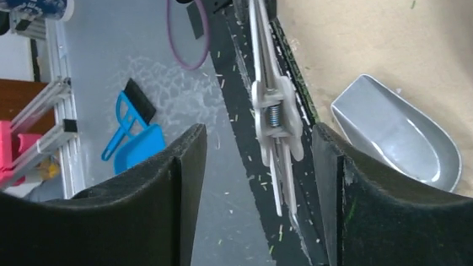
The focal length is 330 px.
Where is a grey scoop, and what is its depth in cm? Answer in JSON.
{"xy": [378, 122], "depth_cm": 35.1}
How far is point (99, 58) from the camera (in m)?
0.695
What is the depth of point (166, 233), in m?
0.086
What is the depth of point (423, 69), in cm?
34.3
